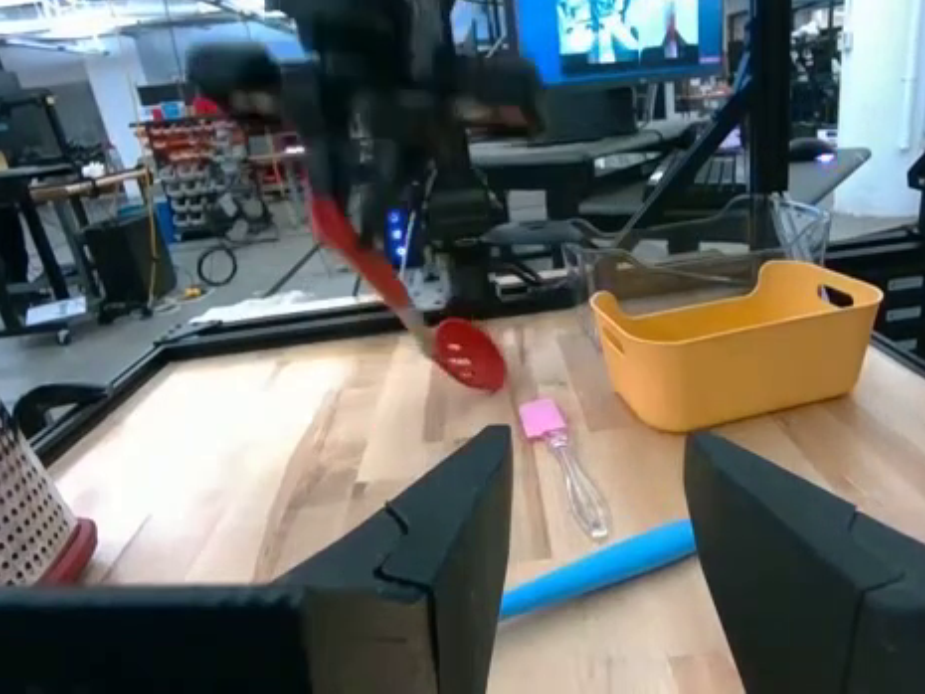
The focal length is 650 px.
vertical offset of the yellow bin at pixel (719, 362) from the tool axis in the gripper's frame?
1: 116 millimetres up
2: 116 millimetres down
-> 2: 116 millimetres down
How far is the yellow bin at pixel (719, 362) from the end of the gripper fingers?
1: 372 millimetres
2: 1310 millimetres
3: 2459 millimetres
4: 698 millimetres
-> 1: 372 millimetres
